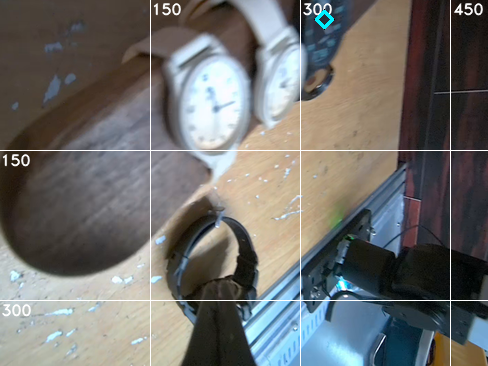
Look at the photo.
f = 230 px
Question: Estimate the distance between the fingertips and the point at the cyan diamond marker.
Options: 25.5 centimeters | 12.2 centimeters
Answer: 12.2 centimeters

